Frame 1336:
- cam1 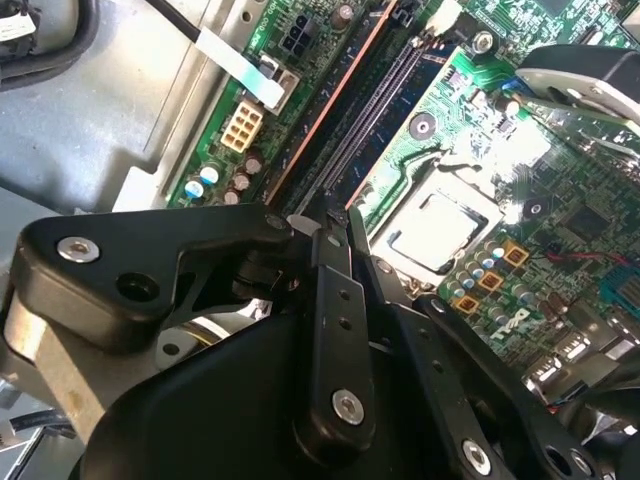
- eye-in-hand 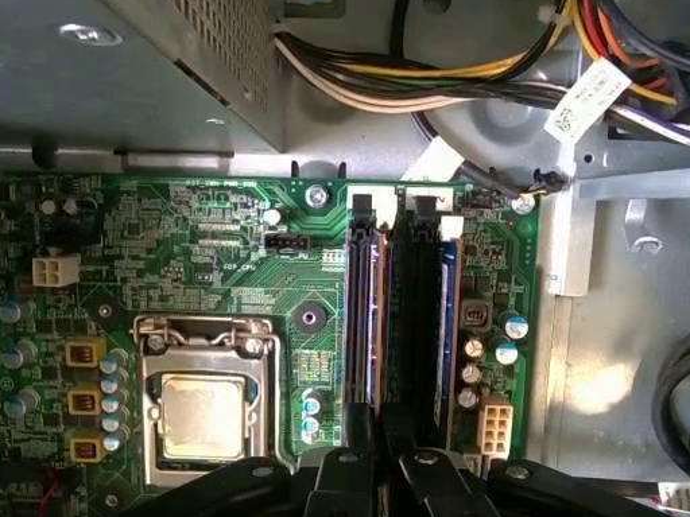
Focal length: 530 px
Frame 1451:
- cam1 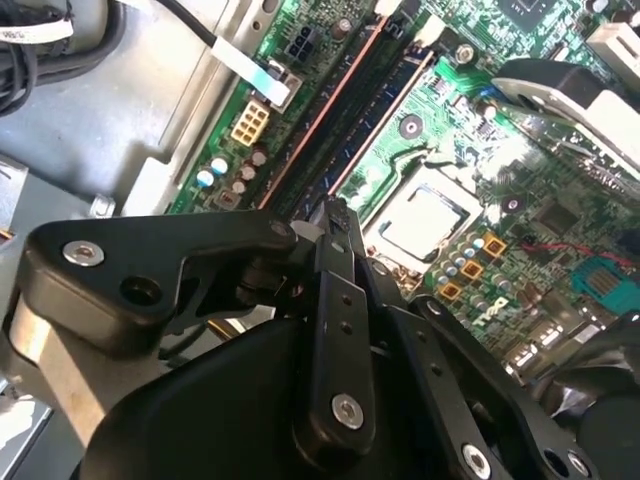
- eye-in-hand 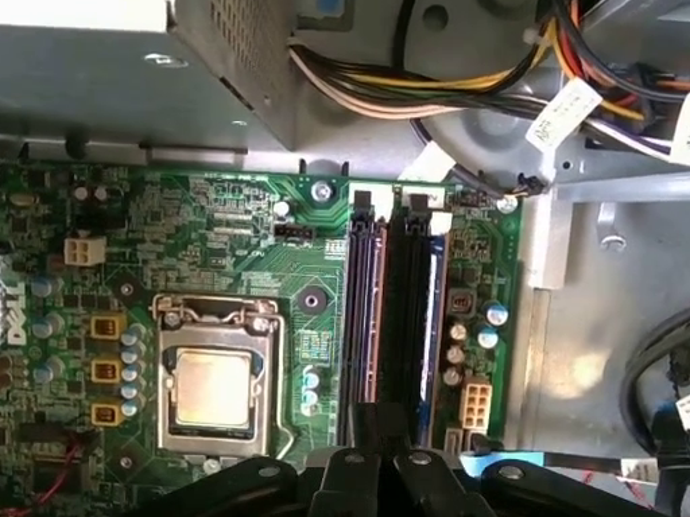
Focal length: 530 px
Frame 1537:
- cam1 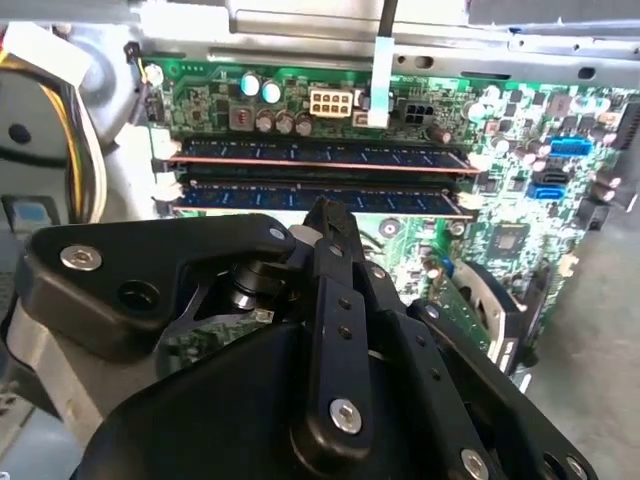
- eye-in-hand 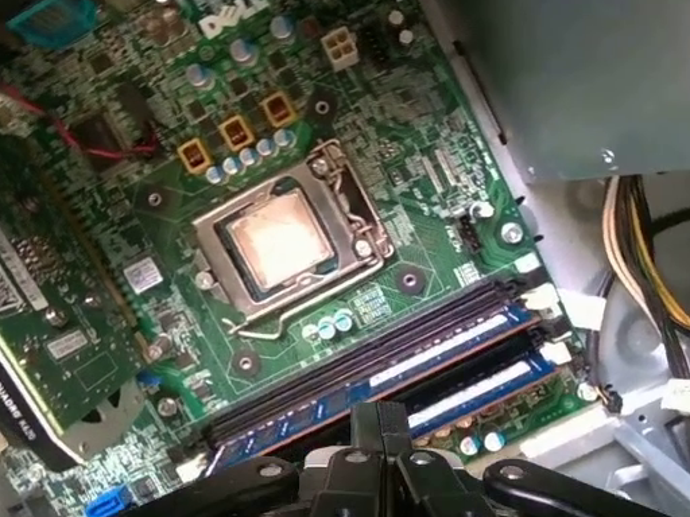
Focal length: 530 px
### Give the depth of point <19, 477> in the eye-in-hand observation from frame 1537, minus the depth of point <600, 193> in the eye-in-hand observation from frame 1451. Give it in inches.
2 inches

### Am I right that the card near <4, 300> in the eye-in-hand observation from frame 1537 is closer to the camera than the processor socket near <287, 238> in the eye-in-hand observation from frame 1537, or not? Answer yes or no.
yes

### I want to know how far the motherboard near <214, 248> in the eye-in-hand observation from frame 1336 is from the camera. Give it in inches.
7 inches

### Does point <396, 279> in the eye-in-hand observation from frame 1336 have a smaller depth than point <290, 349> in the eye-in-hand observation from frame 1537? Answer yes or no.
yes

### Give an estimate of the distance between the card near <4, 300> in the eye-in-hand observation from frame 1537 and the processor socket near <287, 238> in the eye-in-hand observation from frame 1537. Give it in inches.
4 inches

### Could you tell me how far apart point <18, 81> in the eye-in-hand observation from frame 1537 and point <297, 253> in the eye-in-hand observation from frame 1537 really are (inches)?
5 inches

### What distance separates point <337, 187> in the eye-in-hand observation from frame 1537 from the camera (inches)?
8 inches

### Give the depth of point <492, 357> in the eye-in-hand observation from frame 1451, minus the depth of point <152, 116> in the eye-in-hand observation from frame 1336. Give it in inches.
4 inches

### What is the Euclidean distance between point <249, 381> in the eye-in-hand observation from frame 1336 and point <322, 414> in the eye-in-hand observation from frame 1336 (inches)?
1 inch

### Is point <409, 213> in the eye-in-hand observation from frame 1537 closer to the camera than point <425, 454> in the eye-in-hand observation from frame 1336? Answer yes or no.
no

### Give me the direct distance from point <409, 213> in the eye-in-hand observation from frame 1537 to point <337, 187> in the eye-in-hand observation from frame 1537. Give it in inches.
1 inch

